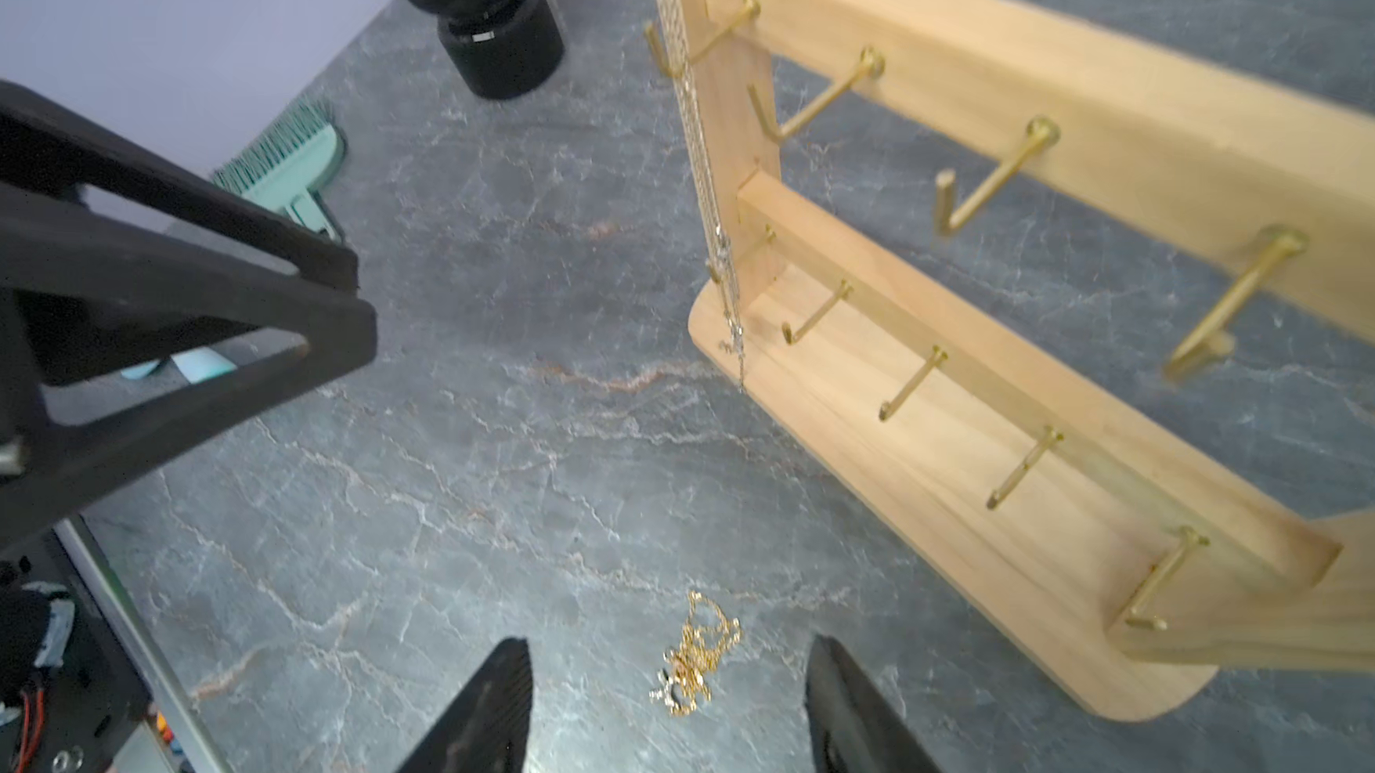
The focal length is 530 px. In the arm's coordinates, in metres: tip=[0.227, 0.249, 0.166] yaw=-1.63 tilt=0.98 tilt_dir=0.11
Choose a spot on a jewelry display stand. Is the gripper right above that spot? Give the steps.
Jewelry display stand: pixel (1125, 557)
Spot straight below the gripper: (751, 675)
Gap right in the image ≈ 0.149 m
Gap up in the image ≈ 0.040 m
Image right, in the arm's axes = (cos(yaw), sin(yaw)) = (cos(-1.63), sin(-1.63)) = (-0.059, -0.998)
Image up, in the arm's axes = (-sin(yaw), cos(yaw)) = (0.998, -0.059)
Move = gap right × image right + gap up × image up = 0.149 × (-0.059, -0.998) + 0.040 × (0.998, -0.059) = (0.031, -0.151) m
Target = tip + move = (0.227, 0.249) + (0.031, -0.151) = (0.258, 0.098) m
Length of the move = √(0.031² + (-0.151)²) = 0.154 m
Lined up (within 0.02 m)? 0.154 ≥ 0.02, so no
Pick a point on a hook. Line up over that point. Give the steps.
Hook: pixel (1042, 129)
Spot straight below the gripper: (751, 675)
Gap right in the image ≈ 0.079 m
Gap up in the image ≈ 0.088 m
Image right, in the arm's axes = (cos(yaw), sin(yaw)) = (cos(-1.63), sin(-1.63)) = (-0.059, -0.998)
Image up, in the arm's axes = (-sin(yaw), cos(yaw)) = (0.998, -0.059)
Move = gap right × image right + gap up × image up = 0.079 × (-0.059, -0.998) + 0.088 × (0.998, -0.059) = (0.083, -0.084) m
Target = tip + move = (0.227, 0.249) + (0.083, -0.084) = (0.310, 0.165) m
Length of the move = √(0.083² + (-0.084)²) = 0.118 m
Lined up already (within 0.02 m)? 0.118 ≥ 0.02, so no
